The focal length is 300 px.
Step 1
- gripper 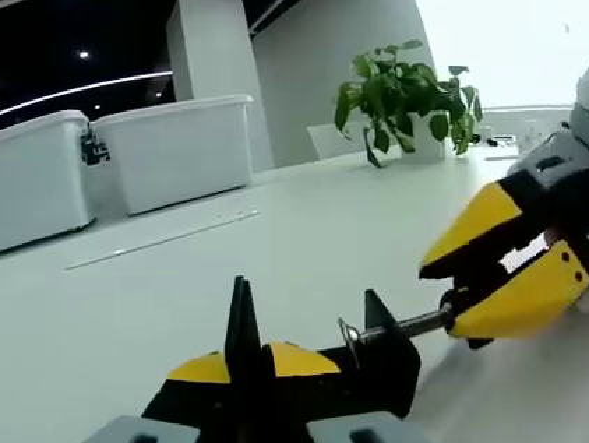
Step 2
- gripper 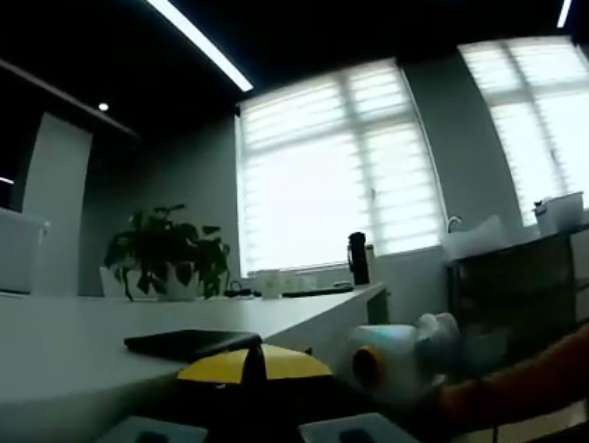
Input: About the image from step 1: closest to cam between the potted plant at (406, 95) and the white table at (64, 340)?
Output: The white table
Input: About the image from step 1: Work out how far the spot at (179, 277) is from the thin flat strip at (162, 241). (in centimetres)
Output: 15.3 cm
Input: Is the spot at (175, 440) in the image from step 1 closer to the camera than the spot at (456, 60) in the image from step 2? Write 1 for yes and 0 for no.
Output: 1
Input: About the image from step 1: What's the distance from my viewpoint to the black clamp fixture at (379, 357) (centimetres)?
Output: 9.0 cm
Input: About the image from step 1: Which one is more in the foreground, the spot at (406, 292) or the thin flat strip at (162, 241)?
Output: The spot at (406, 292)
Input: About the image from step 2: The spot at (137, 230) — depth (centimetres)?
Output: 86.5 cm
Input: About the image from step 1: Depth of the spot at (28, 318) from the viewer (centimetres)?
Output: 17.4 cm
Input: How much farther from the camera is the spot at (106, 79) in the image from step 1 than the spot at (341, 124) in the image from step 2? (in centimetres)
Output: 127.5 cm
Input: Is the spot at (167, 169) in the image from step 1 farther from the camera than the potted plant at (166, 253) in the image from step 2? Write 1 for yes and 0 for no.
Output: 0
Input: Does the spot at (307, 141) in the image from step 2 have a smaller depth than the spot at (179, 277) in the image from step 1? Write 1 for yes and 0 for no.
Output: 0
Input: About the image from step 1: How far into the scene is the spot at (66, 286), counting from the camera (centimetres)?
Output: 24.3 cm
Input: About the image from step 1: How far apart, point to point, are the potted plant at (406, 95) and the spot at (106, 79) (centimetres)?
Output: 507.9 cm
